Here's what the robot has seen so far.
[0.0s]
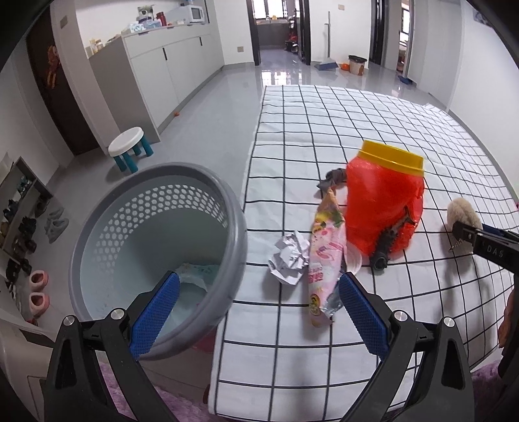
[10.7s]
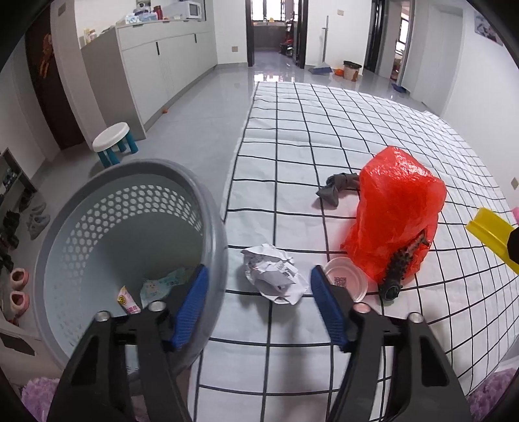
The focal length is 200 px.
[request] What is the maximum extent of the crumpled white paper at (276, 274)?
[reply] 5.0 cm
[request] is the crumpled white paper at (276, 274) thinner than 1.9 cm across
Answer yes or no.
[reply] No
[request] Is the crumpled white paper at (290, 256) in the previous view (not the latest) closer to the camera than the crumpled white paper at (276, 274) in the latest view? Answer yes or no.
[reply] No
